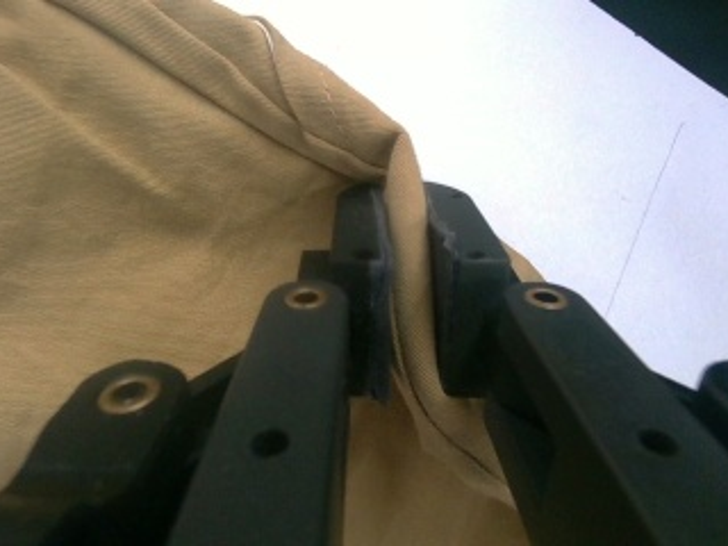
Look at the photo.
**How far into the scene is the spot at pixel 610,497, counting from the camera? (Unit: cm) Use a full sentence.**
The distance from the camera to the spot at pixel 610,497 is 4.9 cm.

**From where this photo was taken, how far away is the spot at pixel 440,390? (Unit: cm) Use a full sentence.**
Looking through the camera, the spot at pixel 440,390 is about 9.5 cm away.

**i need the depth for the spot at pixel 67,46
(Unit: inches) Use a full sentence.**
The spot at pixel 67,46 is at a depth of 5.2 in.

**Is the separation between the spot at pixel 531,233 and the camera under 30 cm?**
Yes.

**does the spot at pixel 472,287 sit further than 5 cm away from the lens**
Yes.

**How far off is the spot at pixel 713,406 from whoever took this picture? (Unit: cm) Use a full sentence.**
Looking through the camera, the spot at pixel 713,406 is about 6.2 cm away.

